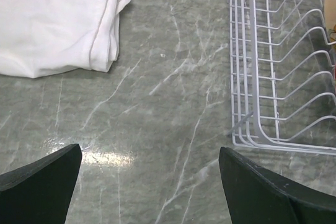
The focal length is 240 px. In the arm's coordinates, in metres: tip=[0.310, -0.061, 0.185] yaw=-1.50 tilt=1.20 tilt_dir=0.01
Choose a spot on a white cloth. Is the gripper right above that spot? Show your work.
White cloth: pixel (36, 21)
Where the gripper would land: (134, 177)
Gap right in the picture ≈ -0.142 m
Gap up in the picture ≈ 0.195 m
Picture right, in the arm's axes = (cos(yaw), sin(yaw)) = (cos(-1.50), sin(-1.50)) = (0.071, -0.997)
Picture up, in the arm's axes = (-sin(yaw), cos(yaw)) = (0.997, 0.071)
Move = gap right * picture right + gap up * picture up = -0.142 * (0.071, -0.997) + 0.195 * (0.997, 0.071) = (0.184, 0.155) m
Target = tip + move = (0.310, -0.061) + (0.184, 0.155) = (0.494, 0.094) m
Distance to move = sqrt(0.184^2 + 0.155^2) = 0.241 m
Lined up (within 0.02 m)? 0.241 >= 0.02, so no
